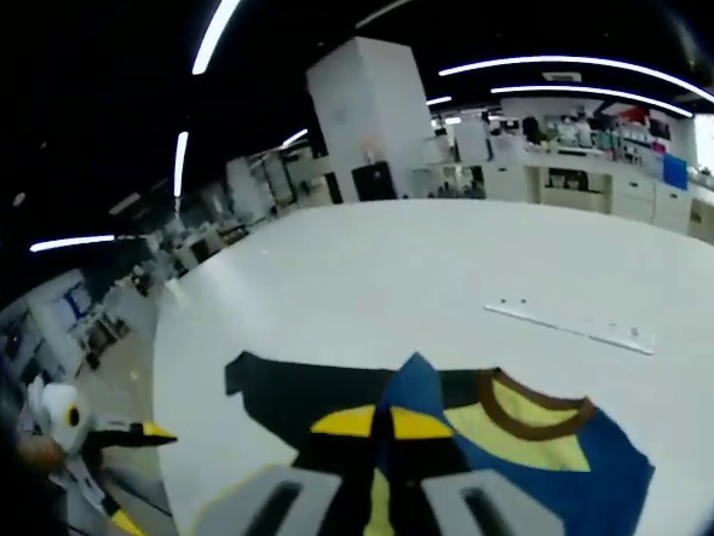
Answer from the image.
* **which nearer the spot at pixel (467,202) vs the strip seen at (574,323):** strip seen at (574,323)
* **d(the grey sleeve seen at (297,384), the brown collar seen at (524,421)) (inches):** 12
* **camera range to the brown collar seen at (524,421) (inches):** 7
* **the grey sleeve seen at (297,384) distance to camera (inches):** 13
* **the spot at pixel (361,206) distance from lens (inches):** 52
